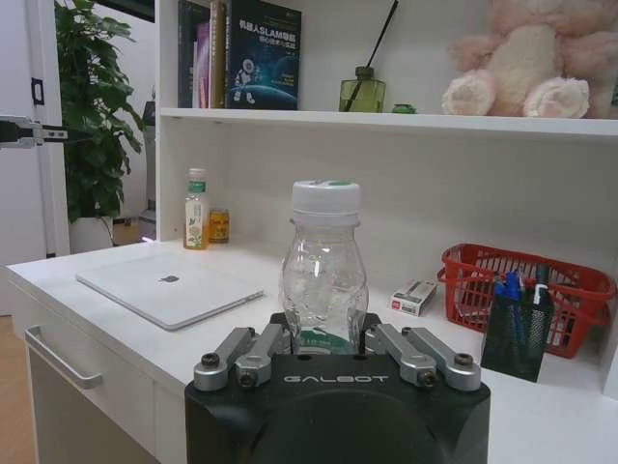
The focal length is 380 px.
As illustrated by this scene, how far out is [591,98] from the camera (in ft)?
1.856

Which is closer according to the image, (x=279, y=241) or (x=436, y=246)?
(x=436, y=246)

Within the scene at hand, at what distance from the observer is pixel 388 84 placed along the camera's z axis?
2.723ft

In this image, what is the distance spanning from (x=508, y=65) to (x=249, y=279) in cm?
60.0

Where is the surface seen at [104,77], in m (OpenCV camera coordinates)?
(-1.353, -1.069, 2.552)

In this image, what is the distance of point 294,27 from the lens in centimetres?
91.5

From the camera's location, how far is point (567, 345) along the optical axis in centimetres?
56.7

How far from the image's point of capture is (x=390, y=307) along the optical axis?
2.326 ft

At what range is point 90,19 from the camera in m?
2.448

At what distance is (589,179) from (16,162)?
230.8 centimetres

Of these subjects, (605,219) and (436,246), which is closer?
(605,219)

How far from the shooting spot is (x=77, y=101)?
7.962ft

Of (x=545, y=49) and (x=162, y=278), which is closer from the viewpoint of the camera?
(x=545, y=49)

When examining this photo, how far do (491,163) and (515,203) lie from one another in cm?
8.9

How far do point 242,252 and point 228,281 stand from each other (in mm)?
245

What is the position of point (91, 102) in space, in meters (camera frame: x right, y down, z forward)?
(-1.422, -0.885, 2.513)

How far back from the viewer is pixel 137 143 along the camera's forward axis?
2.759 m

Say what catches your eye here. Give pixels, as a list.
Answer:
- clear plastic bottle (325, 266)
